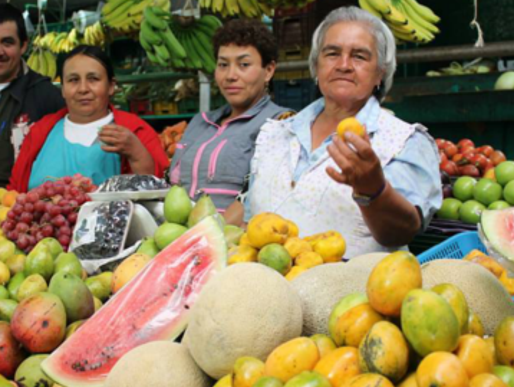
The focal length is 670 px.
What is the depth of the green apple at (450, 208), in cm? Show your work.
Edge pixels: (451, 197), (446, 219)
Physical size ≈ 12.3 cm
Apparent size = √((451 − 446)² + (219 − 197)²) = 23 px
Depth = focal length × physical size ÷ apparent size = 670 × 12.3 ÷ 23 = 358.3 cm
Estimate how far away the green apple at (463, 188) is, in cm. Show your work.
Edge pixels: (464, 176), (464, 201)
Physical size ≈ 13.7 cm
Apparent size = 201 − 176 = 25 px
Depth = focal length × physical size ÷ apparent size = 670 × 13.7 ÷ 25 = 367.2 cm
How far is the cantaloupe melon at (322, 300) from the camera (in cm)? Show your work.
Edge pixels: (289, 282), (366, 282)
Physical size ≈ 16.4 cm
Apparent size = 366 − 289 = 77 px
Depth = focal length × physical size ÷ apparent size = 670 × 16.4 ÷ 77 = 142.7 cm
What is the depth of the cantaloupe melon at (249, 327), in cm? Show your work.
Edge pixels: (188, 353), (293, 285)
Physical size ≈ 24.1 cm
Apparent size = √((293 − 188)² + (353 − 285)²) = 125 px
Depth = focal length × physical size ÷ apparent size = 670 × 24.1 ÷ 125 = 129.2 cm
